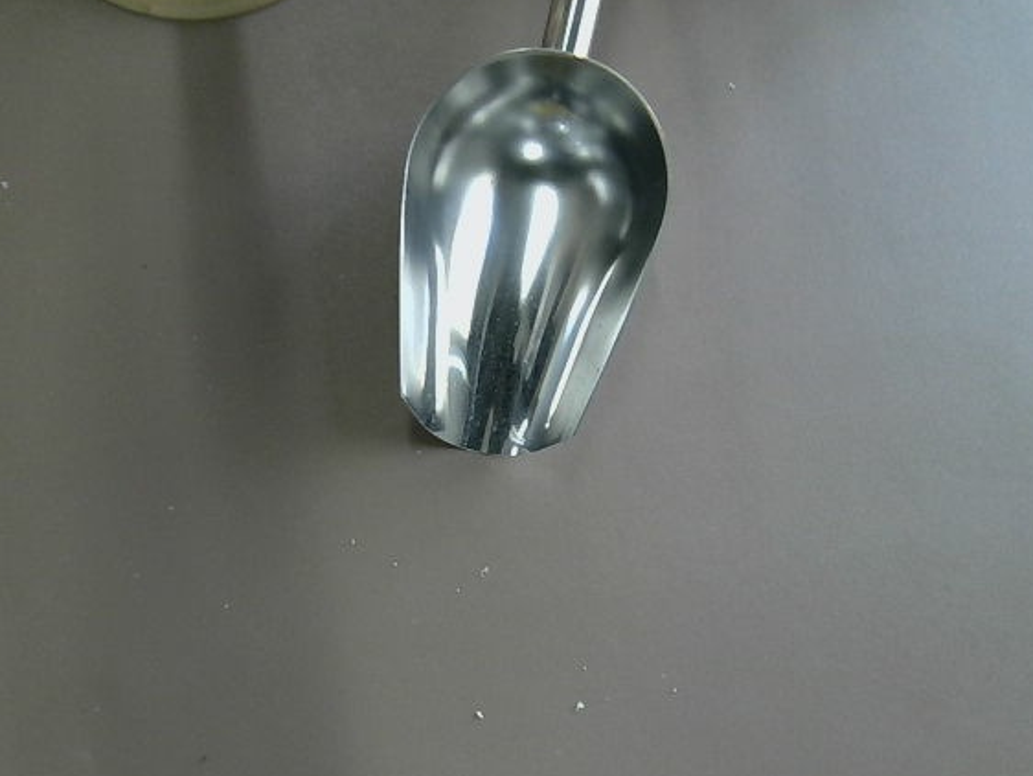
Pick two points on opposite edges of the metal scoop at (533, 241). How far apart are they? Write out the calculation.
Real size ≈ 14.6 cm
Opposite edges: (533, 48), (533, 449)
Apparent size = 449 − 48 = 401 px
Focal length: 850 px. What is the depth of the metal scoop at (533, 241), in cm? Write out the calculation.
Distance from the camera = focal length × real size ÷ apparent size = 850 × 14.6 ÷ 401 = 30.9 cm
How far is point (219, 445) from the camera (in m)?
0.336
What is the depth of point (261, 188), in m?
0.346
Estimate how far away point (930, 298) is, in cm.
35.7
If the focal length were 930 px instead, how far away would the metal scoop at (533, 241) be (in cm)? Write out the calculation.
Distance from the camera = focal length × real size ÷ apparent size = 930 × 14.6 ÷ 401 = 33.9 cm
